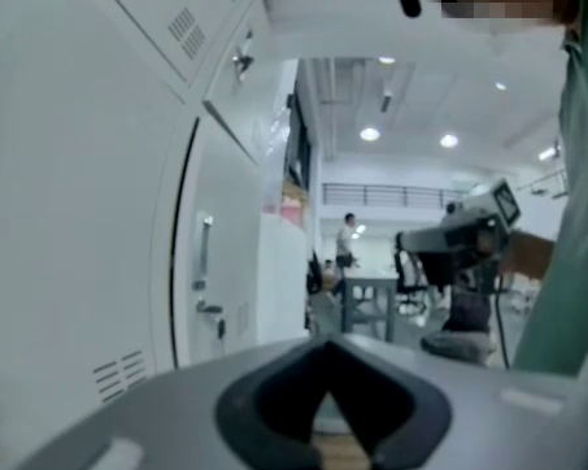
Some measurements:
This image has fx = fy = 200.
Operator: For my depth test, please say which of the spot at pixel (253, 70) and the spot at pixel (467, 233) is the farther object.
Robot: the spot at pixel (253, 70)
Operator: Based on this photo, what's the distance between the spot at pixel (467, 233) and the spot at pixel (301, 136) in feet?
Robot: about 17.4 ft
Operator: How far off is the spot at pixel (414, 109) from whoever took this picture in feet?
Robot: about 12.7 ft
